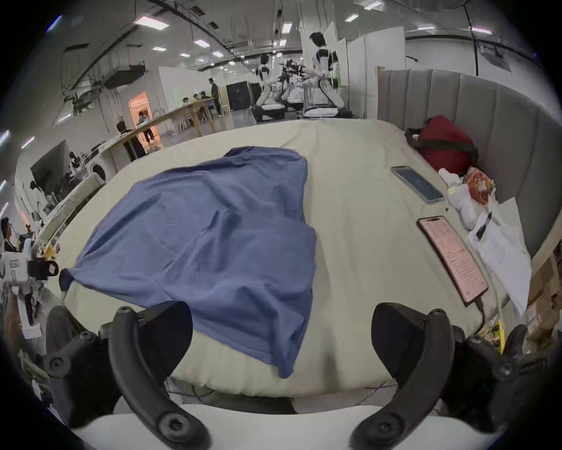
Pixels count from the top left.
[request] What's the distance from my viewpoint to the spot at (239, 197)?
[A] 31.0 cm
[B] 16.1 cm
[reply] [A] 31.0 cm
[request] 7.4 cm — is the spot at (396, 271) closer than that to the camera?
[A] No
[B] Yes
[reply] [A] No
[request] depth check: the spot at (294, 72) vs the spot at (132, 213), which is farther
[A] the spot at (294, 72)
[B] the spot at (132, 213)
[reply] [A] the spot at (294, 72)
